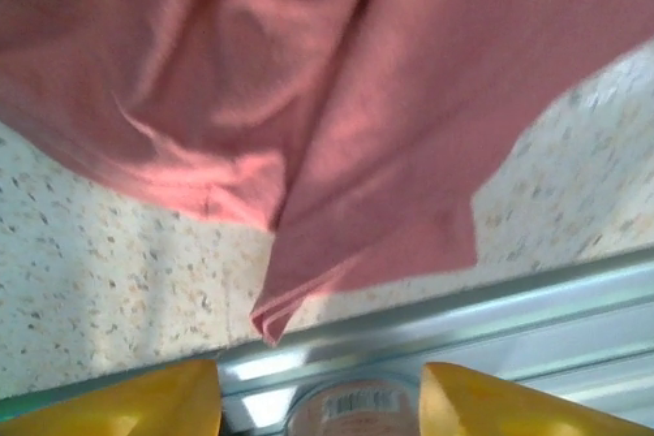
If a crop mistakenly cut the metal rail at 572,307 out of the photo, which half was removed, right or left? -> right
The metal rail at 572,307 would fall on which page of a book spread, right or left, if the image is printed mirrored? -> left
